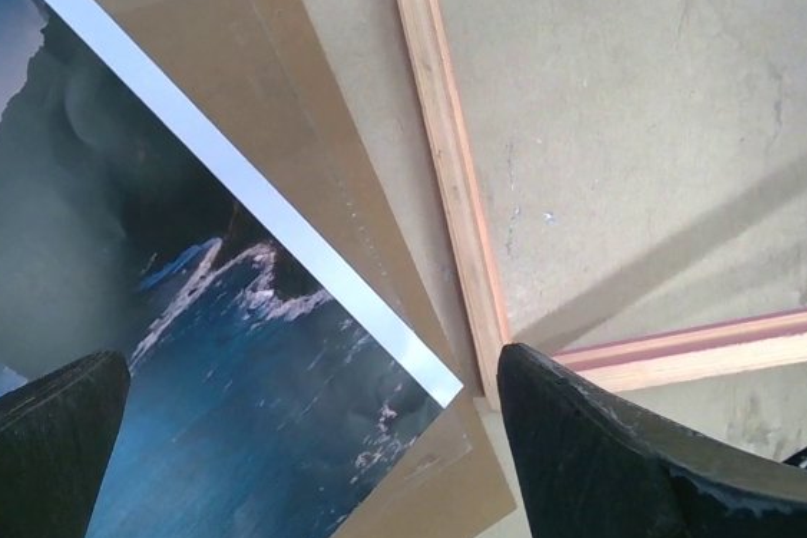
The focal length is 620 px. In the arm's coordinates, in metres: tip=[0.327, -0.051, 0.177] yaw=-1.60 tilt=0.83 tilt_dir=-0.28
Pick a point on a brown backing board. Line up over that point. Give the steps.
Brown backing board: at (211, 12)
Spot straight below the gripper: (239, 294)
Error right in the image ≈ -0.013 m
Error up in the image ≈ 0.134 m
Image right, in the arm's axes = (cos(yaw), sin(yaw)) = (cos(-1.60), sin(-1.60)) = (-0.029, -1.000)
Image up, in the arm's axes = (-sin(yaw), cos(yaw)) = (1.000, -0.029)
Move = error right × image right + error up × image up = -0.013 × (-0.029, -1.000) + 0.134 × (1.000, -0.029) = (0.134, 0.009) m
New position = tip + move = (0.327, -0.051) + (0.134, 0.009) = (0.461, -0.042) m
Length of the move = √(0.134² + 0.009²) = 0.134 m
Already lined up (within 0.02 m)? 0.134 ≥ 0.02, so no
